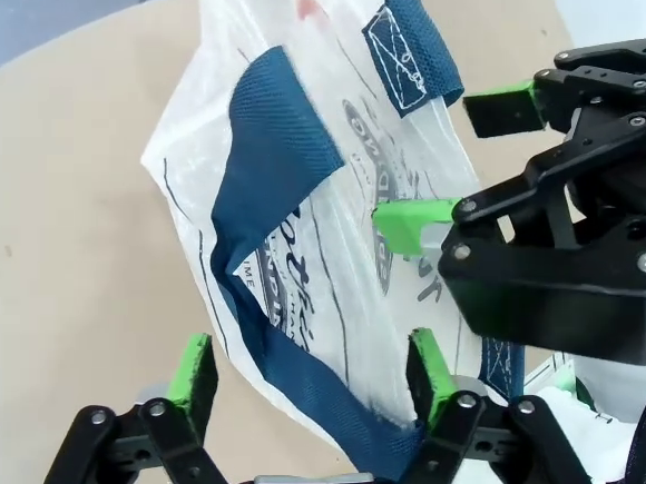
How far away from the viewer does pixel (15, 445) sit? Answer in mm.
311 millimetres.
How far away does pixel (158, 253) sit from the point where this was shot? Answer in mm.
358 millimetres.
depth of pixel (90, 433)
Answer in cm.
8.4 centimetres.
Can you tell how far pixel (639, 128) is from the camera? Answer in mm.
80 millimetres.
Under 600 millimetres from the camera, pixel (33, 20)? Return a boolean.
False
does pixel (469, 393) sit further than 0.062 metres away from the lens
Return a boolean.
True
